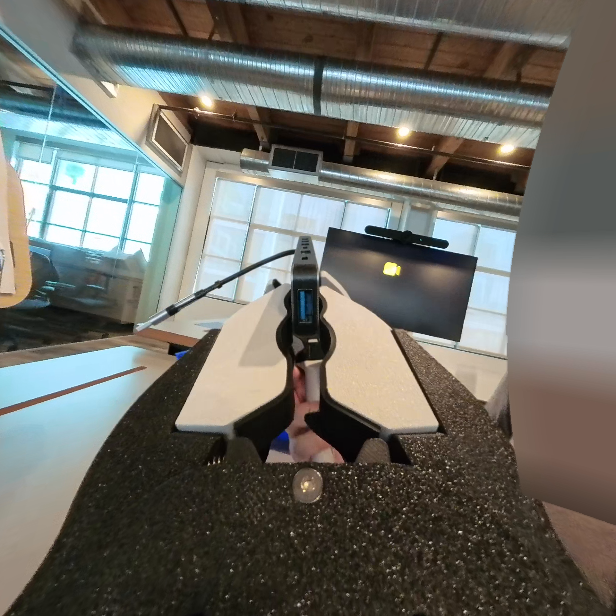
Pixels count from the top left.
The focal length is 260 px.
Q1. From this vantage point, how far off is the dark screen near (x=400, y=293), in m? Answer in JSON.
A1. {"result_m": 2.9}

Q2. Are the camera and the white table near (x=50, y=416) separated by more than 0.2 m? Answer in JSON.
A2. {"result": true}

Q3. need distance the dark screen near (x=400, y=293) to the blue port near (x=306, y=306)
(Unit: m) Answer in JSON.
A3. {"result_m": 3.0}

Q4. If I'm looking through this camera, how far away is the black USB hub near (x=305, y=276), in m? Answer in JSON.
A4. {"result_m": 0.1}

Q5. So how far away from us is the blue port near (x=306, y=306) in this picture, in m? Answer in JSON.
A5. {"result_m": 0.1}

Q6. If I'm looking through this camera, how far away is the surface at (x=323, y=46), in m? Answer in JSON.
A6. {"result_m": 2.5}

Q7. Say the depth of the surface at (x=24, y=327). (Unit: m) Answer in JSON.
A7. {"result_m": 2.6}

